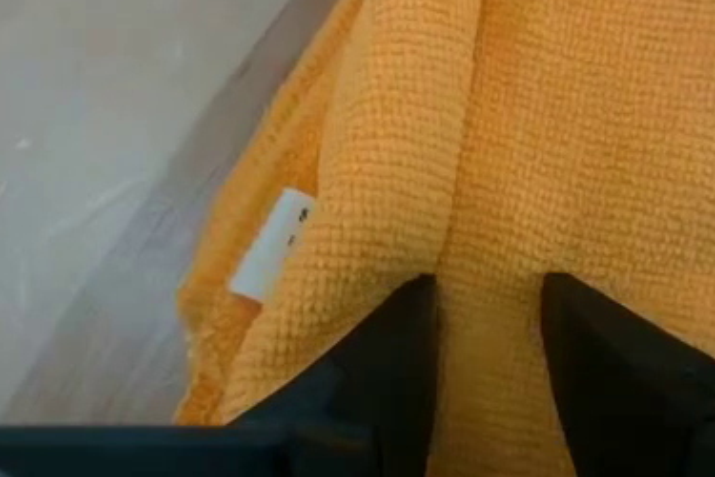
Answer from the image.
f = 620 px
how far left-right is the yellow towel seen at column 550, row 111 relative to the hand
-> 11 millimetres to the right
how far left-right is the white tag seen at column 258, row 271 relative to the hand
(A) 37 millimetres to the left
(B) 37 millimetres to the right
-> (A)
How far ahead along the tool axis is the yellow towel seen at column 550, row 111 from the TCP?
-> 10 millimetres
